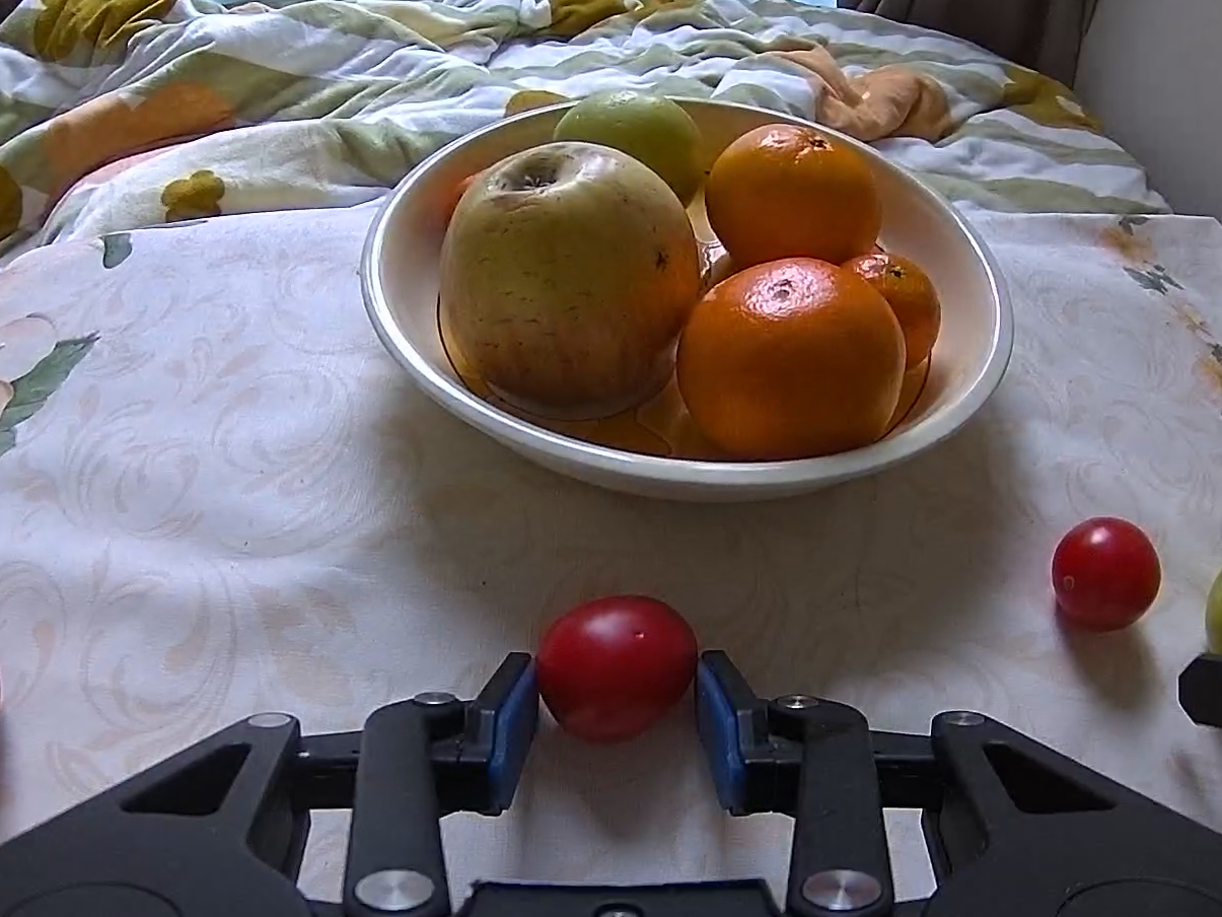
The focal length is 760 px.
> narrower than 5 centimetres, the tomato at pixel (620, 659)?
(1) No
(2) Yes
2
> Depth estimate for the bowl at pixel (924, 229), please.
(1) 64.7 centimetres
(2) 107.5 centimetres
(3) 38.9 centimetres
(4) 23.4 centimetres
4
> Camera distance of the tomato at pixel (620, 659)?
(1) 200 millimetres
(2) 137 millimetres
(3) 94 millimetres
2
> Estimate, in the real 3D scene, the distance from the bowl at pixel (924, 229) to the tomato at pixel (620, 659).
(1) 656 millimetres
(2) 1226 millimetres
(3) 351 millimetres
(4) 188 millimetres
4
